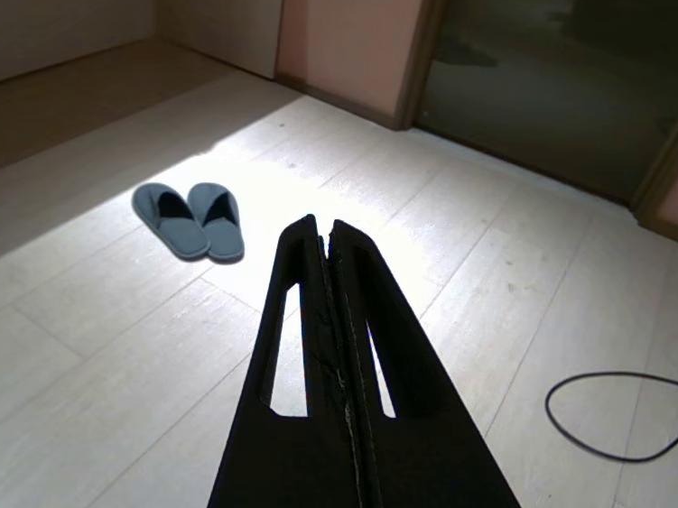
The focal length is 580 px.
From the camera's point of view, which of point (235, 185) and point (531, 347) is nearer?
point (531, 347)

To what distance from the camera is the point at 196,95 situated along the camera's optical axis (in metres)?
1.740

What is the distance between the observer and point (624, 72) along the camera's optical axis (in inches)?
58.51

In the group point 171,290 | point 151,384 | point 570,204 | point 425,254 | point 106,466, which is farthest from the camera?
point 570,204

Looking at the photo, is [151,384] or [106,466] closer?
[106,466]

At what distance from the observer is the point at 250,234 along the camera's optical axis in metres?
1.271

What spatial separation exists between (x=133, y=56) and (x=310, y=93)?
605mm

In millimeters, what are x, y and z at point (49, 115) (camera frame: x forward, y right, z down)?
(1499, -783, -374)

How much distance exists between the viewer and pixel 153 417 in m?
0.859

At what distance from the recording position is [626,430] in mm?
1017

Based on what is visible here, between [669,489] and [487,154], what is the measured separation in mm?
1045

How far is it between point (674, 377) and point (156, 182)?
1146mm

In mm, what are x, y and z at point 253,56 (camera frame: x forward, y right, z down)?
(1893, -284, -650)

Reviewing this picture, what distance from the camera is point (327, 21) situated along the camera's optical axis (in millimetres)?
1735

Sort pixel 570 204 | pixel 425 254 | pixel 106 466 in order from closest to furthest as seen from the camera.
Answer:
pixel 106 466, pixel 425 254, pixel 570 204

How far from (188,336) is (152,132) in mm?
743

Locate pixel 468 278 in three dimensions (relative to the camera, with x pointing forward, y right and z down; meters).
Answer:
(1.274, 0.272, 0.052)

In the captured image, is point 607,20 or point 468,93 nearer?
point 607,20

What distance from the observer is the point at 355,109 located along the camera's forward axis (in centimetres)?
183.1

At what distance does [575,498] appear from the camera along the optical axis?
887 millimetres

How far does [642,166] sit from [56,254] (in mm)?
1436

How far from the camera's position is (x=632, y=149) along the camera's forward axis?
1564 millimetres

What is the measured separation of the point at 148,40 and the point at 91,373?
1467 mm
